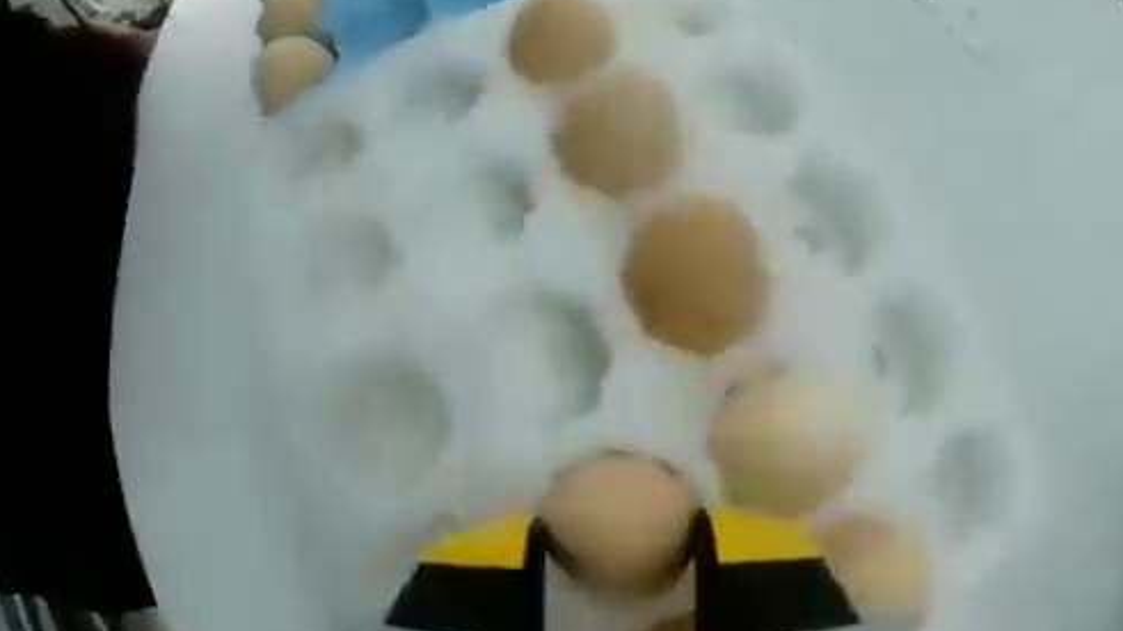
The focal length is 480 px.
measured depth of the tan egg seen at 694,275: 12.3 centimeters.
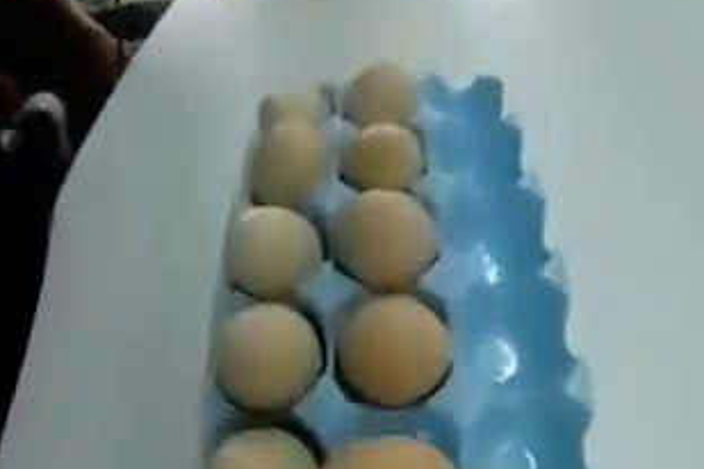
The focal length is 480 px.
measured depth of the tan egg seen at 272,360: 16.1 centimeters.
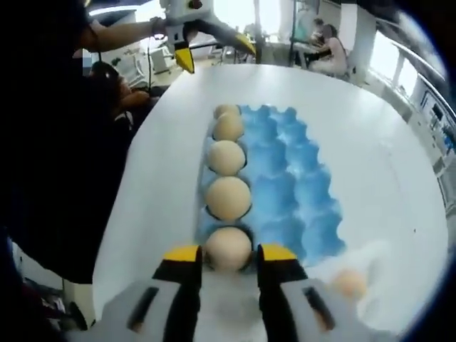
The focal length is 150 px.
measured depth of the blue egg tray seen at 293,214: 12.7 centimeters.
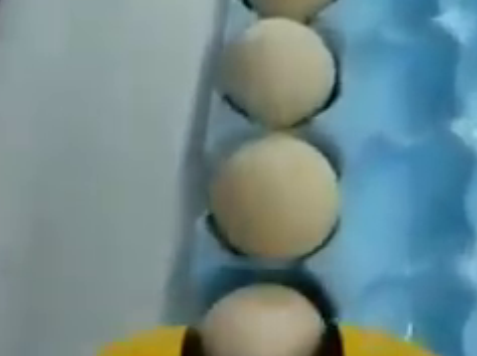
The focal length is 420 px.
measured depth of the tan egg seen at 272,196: 12.1 centimeters.
